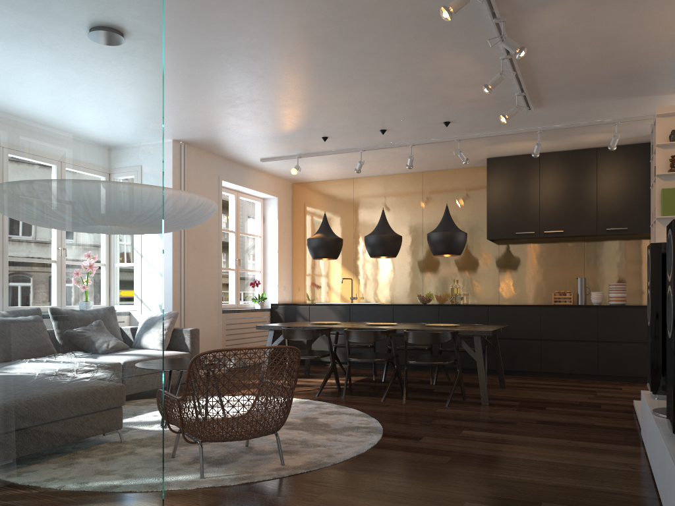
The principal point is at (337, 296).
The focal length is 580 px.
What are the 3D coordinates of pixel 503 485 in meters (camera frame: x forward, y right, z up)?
(3.05, 0.87, -0.98)

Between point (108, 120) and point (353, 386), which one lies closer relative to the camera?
point (108, 120)

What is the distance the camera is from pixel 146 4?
7.76 feet

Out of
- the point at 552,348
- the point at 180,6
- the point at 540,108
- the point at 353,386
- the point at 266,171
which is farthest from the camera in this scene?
the point at 266,171

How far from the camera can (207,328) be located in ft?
23.9

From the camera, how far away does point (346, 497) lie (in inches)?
112

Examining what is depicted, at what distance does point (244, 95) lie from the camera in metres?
5.21

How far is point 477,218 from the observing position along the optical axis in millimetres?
8067

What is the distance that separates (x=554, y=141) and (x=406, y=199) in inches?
91.2

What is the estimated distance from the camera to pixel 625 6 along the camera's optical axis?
11.9ft

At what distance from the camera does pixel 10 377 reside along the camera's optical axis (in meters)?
2.70

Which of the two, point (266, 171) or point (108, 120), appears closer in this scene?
point (108, 120)

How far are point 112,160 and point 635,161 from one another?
6.34 metres

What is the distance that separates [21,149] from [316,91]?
298 centimetres

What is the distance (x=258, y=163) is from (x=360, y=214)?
5.87 feet

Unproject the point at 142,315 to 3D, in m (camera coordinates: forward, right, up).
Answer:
(2.37, -0.79, -0.08)

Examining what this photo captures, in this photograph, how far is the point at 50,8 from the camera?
2592mm

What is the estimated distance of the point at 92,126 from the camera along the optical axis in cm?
249

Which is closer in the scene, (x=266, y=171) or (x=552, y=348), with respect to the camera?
(x=552, y=348)

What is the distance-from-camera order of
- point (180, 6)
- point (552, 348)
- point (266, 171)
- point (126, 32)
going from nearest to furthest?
point (126, 32)
point (180, 6)
point (552, 348)
point (266, 171)

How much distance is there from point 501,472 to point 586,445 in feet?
3.09

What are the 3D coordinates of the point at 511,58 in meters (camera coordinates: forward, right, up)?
(4.38, 1.31, 1.79)

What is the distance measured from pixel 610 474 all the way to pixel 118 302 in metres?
2.73
